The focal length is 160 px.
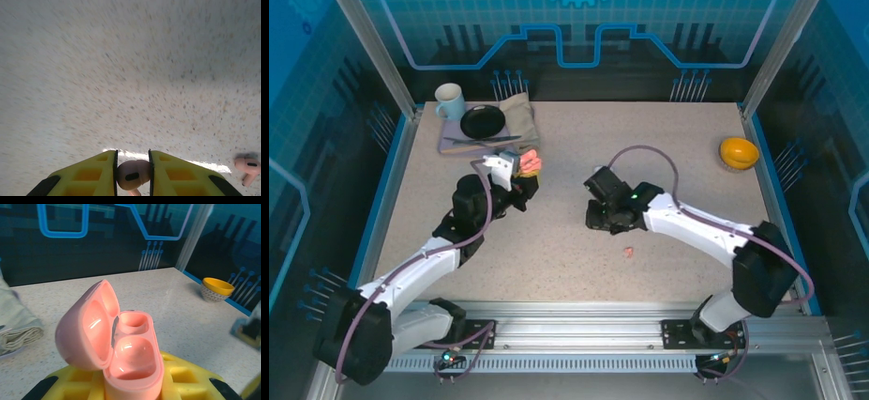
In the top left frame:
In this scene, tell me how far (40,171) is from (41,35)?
0.218 meters

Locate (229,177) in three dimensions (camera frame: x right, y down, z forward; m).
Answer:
(0.109, 0.085, 0.174)

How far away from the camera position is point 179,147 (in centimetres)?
18.8

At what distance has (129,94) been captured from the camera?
0.660ft

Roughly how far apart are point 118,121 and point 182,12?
148 mm

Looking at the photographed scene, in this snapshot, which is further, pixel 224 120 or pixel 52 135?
pixel 52 135

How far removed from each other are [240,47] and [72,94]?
0.691 ft

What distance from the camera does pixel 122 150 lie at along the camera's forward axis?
0.697 feet

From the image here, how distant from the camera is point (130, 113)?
203mm

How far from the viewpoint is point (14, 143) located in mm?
276

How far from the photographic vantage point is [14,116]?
269mm

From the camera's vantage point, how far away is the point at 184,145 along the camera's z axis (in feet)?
0.612

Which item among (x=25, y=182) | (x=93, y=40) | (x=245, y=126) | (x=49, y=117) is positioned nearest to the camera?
(x=245, y=126)

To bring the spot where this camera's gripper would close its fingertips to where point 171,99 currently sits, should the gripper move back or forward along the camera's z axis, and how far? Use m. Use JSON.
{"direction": "forward", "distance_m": 0.093}

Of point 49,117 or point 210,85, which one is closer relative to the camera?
point 210,85

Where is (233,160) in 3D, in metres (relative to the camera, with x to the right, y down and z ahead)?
(0.111, 0.067, 0.172)

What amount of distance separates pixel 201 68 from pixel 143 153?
12.4 cm

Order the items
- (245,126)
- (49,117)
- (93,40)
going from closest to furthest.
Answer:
(245,126)
(93,40)
(49,117)

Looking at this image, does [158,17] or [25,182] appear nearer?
[158,17]

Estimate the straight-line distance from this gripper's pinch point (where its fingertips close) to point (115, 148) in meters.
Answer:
0.129

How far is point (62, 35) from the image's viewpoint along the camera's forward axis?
0.733ft

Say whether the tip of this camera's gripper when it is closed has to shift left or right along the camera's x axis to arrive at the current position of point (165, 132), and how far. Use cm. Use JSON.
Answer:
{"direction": "right", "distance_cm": 4.0}

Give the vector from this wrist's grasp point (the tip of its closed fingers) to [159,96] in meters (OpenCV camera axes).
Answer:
(0.032, -0.038, 0.097)

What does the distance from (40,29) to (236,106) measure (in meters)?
0.278

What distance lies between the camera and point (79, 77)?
0.222 metres

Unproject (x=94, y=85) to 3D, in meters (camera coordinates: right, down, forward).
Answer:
(-0.049, -0.020, 0.215)

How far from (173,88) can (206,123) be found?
53mm
